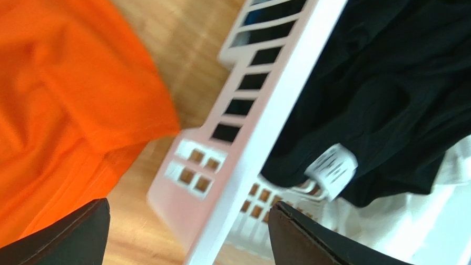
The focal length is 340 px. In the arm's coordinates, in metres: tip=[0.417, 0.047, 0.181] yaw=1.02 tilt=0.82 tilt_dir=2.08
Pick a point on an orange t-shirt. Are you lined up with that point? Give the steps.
Orange t-shirt: at (14, 105)
Spot straight below the gripper: (102, 158)
Gap right in the picture ≈ -0.063 m
Gap up in the picture ≈ 0.046 m
Picture right, in the arm's axes = (cos(yaw), sin(yaw)) = (cos(1.02), sin(1.02)) = (0.523, 0.852)
Picture up, in the arm's axes = (-sin(yaw), cos(yaw)) = (-0.852, 0.523)
Move = gap right × picture right + gap up × picture up = -0.063 × (0.523, 0.852) + 0.046 × (-0.852, 0.523) = (-0.072, -0.030) m
Goal = tip + move = (0.417, 0.047) + (-0.072, -0.030) = (0.345, 0.017) m
Length of the move = √((-0.072)² + (-0.030)²) = 0.078 m
Lined up (within 0.02 m)? 0.078 ≥ 0.02, so no
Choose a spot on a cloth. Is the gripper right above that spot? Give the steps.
Cloth: at (419, 78)
Spot straight below the gripper: (102, 158)
Gap right in the picture ≈ 0.175 m
Gap up in the picture ≈ 0.059 m
Picture right, in the arm's axes = (cos(yaw), sin(yaw)) = (cos(1.02), sin(1.02)) = (0.523, 0.852)
Picture up, in the arm's axes = (-sin(yaw), cos(yaw)) = (-0.852, 0.523)
Move = gap right × picture right + gap up × picture up = 0.175 × (0.523, 0.852) + 0.059 × (-0.852, 0.523) = (0.041, 0.180) m
Goal = tip + move = (0.417, 0.047) + (0.041, 0.180) = (0.458, 0.227) m
Length of the move = √(0.041² + 0.180²) = 0.185 m
Lined up (within 0.02 m)? 0.185 ≥ 0.02, so no
